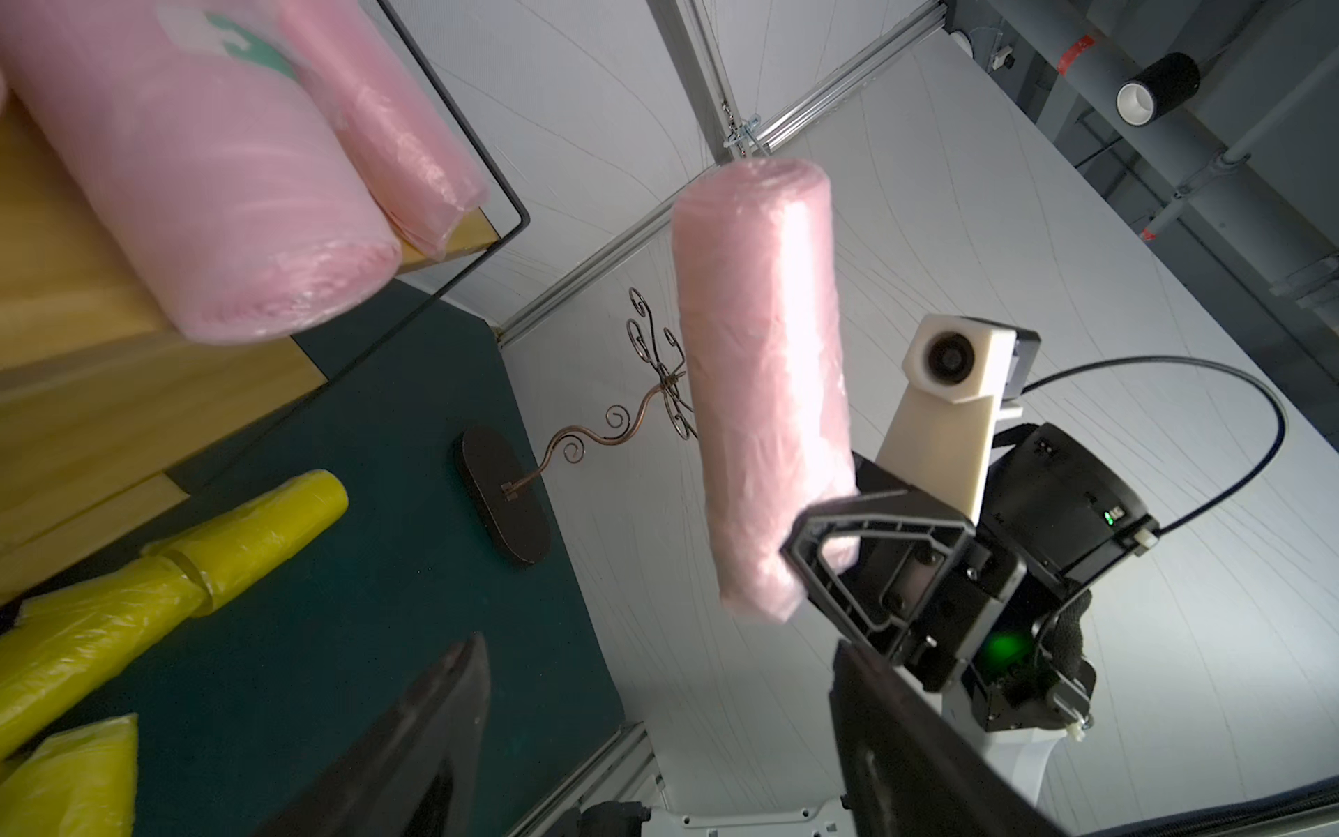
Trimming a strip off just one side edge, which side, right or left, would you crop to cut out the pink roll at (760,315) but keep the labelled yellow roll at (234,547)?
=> Right.
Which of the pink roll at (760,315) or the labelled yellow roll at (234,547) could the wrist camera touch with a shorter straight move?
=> The pink roll.
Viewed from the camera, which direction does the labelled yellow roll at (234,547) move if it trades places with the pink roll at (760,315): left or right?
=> Right.
